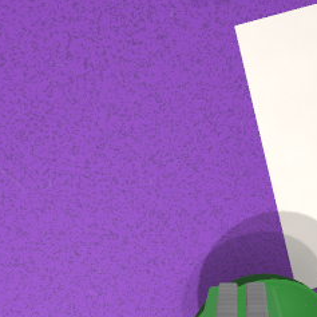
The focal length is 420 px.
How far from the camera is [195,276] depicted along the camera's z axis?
1.302 ft

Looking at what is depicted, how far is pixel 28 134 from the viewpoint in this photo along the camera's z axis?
34.9 cm

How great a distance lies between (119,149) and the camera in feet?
1.168

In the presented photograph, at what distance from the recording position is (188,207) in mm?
375

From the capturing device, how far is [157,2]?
1.058ft

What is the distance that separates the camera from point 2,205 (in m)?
0.366
